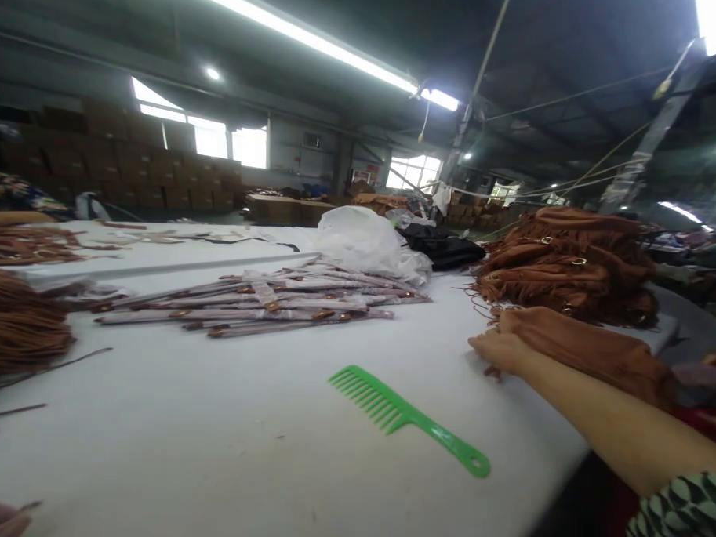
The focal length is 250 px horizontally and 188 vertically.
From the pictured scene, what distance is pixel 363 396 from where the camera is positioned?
371 mm

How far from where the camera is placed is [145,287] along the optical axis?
2.039ft

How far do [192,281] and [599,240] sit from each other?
122.7 cm

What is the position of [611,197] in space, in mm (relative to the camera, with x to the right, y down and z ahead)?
(1083, -406, 960)

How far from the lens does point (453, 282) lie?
928 mm

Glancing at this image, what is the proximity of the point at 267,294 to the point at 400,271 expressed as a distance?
16.47 inches

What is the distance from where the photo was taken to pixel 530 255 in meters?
0.83

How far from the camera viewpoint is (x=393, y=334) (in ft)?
1.84

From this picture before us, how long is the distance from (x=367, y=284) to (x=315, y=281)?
153mm

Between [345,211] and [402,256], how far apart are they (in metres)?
0.27

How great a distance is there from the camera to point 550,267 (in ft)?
2.50

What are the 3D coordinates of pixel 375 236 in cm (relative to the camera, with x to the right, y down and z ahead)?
(5.6, -13.5, 77.7)

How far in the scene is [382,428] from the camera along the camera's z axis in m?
0.32

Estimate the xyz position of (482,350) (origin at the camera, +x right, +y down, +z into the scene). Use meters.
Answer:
(0.223, 0.196, 0.427)

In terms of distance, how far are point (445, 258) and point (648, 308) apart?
675 millimetres

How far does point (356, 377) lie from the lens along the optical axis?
40.9 centimetres

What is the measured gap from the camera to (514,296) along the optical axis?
0.78 metres

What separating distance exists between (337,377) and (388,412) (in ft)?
0.34
